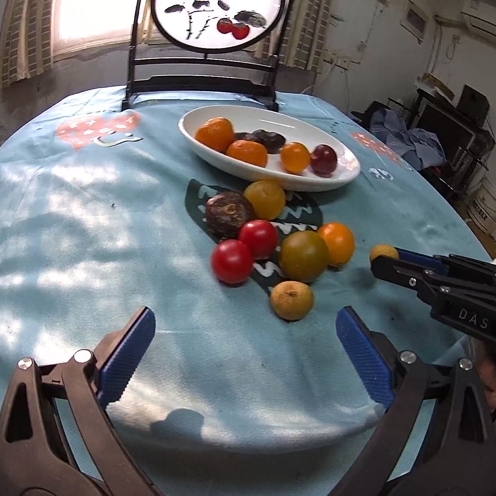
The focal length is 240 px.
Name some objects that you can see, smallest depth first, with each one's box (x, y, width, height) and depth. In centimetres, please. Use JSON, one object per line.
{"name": "red tomato", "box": [210, 240, 44, 44], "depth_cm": 15.6}
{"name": "green-brown round fruit", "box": [279, 230, 51, 53], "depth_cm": 16.1}
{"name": "red tomato", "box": [238, 220, 41, 39], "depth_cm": 17.4}
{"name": "orange fruit", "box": [317, 222, 38, 45], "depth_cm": 18.3}
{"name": "black dried fruit", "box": [205, 191, 50, 47], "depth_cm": 19.1}
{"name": "orange fruit", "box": [226, 140, 42, 27], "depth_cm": 22.9}
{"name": "orange fruit", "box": [195, 118, 39, 35], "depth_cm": 24.1}
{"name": "orange fruit", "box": [280, 142, 31, 32], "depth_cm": 25.8}
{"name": "dark red fruit", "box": [311, 145, 27, 31], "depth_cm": 27.4}
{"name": "black dried fruit", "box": [251, 129, 35, 25], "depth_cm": 29.5}
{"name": "white oval plate", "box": [179, 105, 182, 87], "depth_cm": 37.0}
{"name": "blue cloth", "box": [370, 109, 76, 62], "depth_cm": 86.7}

